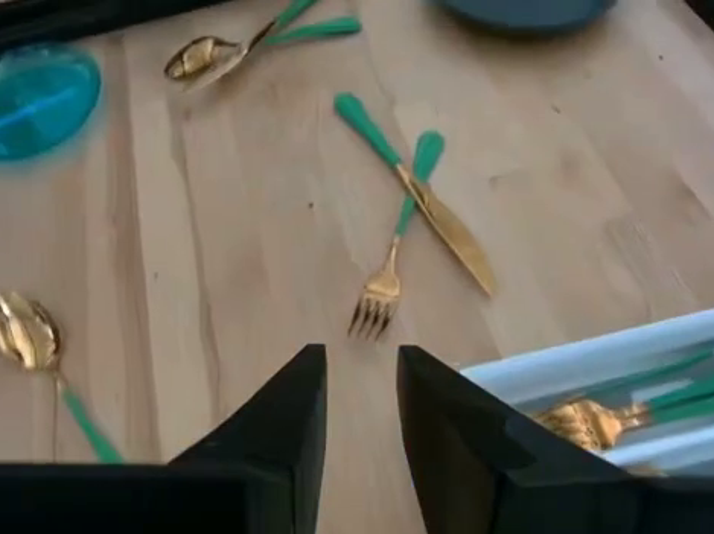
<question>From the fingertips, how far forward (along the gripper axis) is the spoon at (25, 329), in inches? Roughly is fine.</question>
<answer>That'd be 9 in.</answer>
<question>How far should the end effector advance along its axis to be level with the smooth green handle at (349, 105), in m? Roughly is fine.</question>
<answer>Estimated 0.37 m.</answer>
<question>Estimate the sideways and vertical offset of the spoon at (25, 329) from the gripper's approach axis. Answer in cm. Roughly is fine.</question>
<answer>Shift 22 cm to the left and 10 cm down.</answer>
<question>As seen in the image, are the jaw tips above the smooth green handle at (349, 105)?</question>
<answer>No.</answer>
